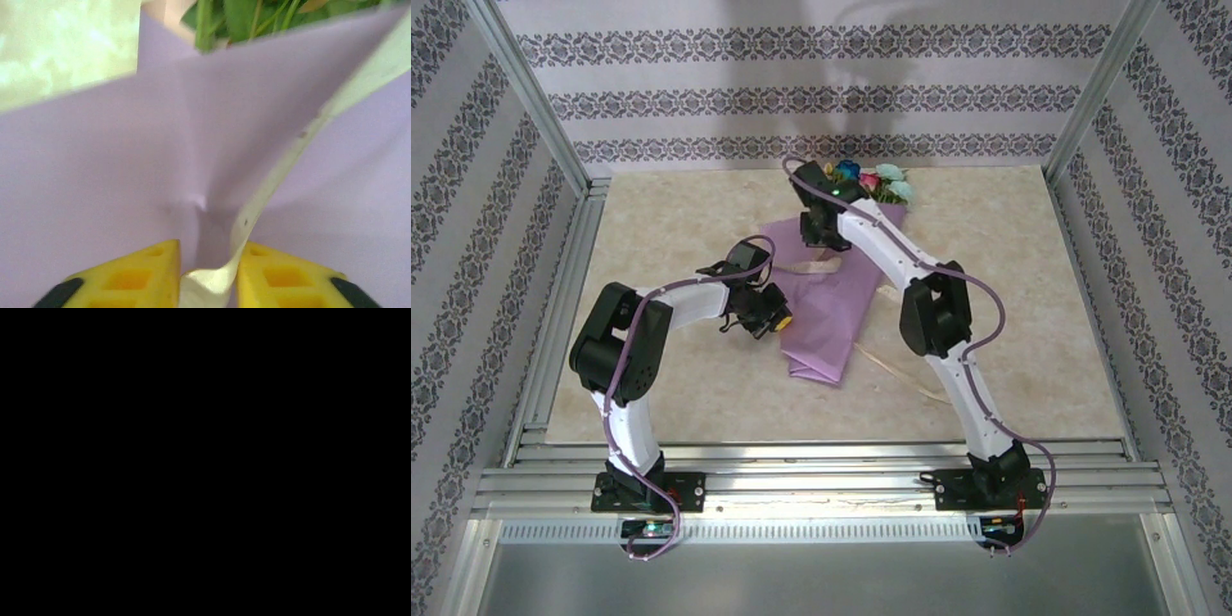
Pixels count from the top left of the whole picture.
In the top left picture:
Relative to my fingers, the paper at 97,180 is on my left.
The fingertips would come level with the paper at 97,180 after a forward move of 2.8in.
